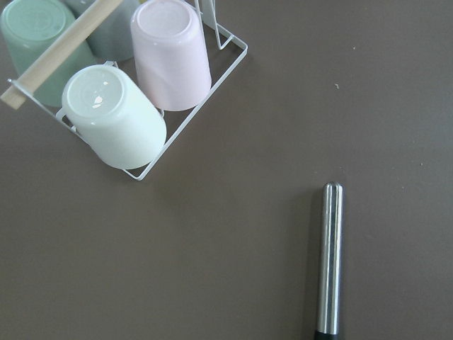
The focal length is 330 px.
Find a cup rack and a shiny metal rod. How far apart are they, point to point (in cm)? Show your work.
Cup rack: at (207, 12), depth ≈ 45.0 cm
Shiny metal rod: at (333, 193), depth ≈ 40.9 cm
Offset across the image ≈ 29.1 cm
Depth offset = 45.0 − 40.9 = 4.1 cm
Distance = √(offset across the image² + depth offset²) = √(29.1² + 4.1²) = 29.4 cm
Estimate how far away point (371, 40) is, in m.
0.455
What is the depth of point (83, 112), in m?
0.253
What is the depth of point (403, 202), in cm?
41.3
